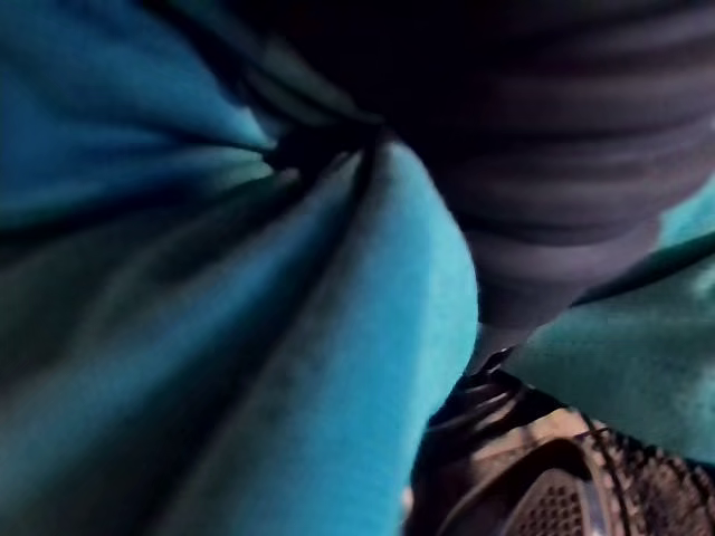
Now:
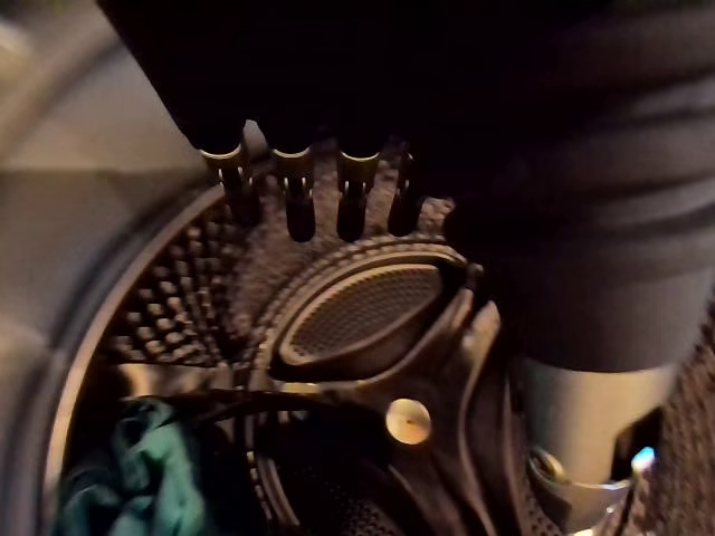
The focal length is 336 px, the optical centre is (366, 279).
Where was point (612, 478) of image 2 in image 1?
on the gripper
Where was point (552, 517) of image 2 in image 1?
on the gripper
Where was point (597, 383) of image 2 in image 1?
moved
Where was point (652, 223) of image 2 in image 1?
on the gripper
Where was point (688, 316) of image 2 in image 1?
on the gripper
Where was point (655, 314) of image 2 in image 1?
on the gripper
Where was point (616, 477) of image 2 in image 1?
on the gripper
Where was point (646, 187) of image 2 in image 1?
on the gripper
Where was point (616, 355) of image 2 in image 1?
on the gripper
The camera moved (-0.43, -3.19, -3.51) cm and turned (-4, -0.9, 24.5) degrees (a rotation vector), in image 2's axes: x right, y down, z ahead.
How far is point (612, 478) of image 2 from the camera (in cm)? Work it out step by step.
Match in image 1: it moves with the camera, so can't triangulate
Depth by eye: about 7.6 cm
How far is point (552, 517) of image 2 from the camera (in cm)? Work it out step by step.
Match in image 1: it moves with the camera, so can't triangulate
Depth by eye: about 9.2 cm
